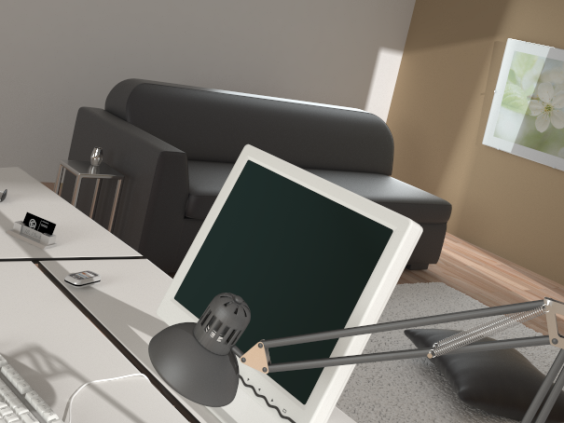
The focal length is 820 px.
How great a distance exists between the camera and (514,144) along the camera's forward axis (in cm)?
601

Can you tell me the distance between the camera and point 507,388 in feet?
10.9

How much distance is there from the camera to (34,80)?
495cm

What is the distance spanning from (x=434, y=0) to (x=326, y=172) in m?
2.30

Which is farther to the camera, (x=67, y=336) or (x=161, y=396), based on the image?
(x=67, y=336)

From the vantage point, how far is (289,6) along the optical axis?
5.95 metres

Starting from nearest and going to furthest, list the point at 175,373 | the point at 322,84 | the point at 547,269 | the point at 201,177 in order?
the point at 175,373 < the point at 201,177 < the point at 547,269 < the point at 322,84

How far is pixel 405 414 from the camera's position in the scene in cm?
324

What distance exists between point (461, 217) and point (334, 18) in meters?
1.82

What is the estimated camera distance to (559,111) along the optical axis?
5.72 meters

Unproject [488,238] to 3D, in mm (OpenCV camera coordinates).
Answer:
(1530, 193, 6213)

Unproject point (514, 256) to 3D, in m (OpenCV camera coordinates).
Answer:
(1.67, 0.31, 6.05)

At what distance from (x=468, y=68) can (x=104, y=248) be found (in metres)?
4.73

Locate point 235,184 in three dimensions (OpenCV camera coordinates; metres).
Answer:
(-0.09, -0.06, 1.65)

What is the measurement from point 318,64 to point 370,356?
17.7ft

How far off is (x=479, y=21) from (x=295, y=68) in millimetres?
1482

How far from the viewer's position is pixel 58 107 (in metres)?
5.10

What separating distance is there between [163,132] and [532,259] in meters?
2.93

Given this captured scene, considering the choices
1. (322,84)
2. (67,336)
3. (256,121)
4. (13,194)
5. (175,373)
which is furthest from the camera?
(322,84)

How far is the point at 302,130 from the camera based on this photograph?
5107 millimetres

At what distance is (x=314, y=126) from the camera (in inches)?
204

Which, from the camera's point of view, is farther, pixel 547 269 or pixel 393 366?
pixel 547 269
